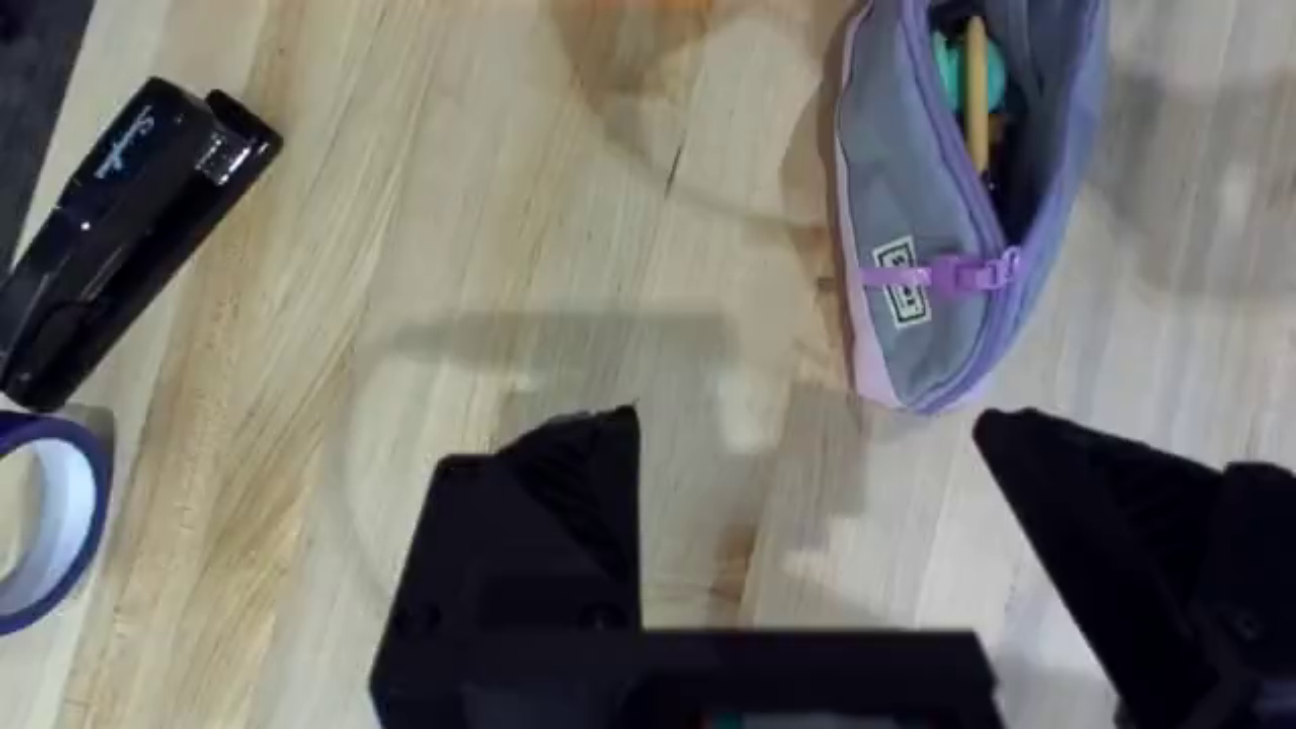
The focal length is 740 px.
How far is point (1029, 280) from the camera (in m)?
0.307
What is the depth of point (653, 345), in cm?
38.9
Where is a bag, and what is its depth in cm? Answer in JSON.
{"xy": [952, 223], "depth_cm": 30.6}
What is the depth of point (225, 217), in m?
0.383
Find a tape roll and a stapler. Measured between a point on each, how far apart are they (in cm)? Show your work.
Tape roll: at (47, 519), depth ≈ 36.2 cm
Stapler: at (122, 223), depth ≈ 34.1 cm
Offset in the image plane ≈ 15.0 cm
Depth offset = 36.2 − 34.1 = 2.1 cm
Total distance = √(offset in the image plane² + depth offset²) = √(15.0² + 2.1²) = 15.1 cm
